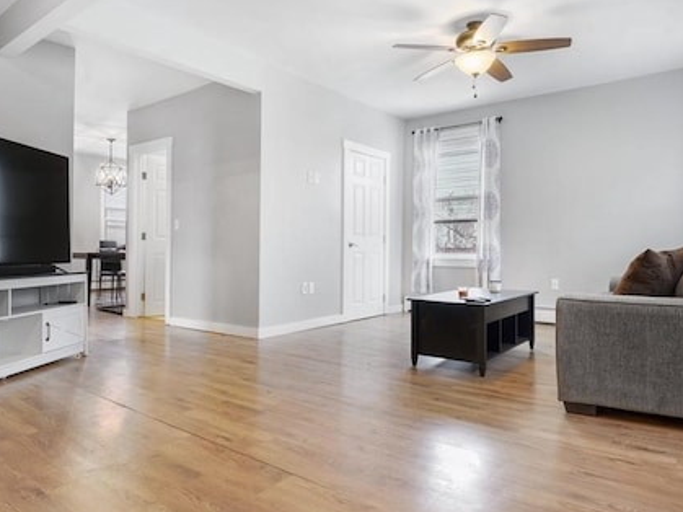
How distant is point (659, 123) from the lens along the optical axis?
4799 mm

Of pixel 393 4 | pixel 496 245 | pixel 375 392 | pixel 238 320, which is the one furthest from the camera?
pixel 496 245

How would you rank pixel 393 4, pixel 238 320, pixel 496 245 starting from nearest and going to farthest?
pixel 393 4 → pixel 238 320 → pixel 496 245

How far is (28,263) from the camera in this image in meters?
3.26

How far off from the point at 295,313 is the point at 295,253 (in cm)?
61

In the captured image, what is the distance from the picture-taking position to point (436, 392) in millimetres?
2790

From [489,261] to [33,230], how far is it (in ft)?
14.8

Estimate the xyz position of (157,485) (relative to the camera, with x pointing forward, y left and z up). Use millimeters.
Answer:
(1645, 642, -797)

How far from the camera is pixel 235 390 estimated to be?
279cm

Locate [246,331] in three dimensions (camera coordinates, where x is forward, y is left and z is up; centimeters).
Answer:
(454, 90, -72)

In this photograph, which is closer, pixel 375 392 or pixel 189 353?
pixel 375 392

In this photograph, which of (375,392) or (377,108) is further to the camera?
(377,108)

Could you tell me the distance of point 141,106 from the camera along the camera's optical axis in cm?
576

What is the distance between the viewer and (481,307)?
121 inches

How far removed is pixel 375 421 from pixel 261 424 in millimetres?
544

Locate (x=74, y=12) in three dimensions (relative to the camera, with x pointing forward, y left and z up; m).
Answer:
(2.86, 1.59, 1.45)

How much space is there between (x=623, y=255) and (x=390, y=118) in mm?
3162

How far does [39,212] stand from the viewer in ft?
11.0

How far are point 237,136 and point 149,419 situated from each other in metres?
3.10

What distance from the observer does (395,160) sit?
6.37m

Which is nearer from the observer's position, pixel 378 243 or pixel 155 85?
pixel 155 85

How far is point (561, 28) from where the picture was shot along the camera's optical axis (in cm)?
375

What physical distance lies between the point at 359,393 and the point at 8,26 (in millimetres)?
3380
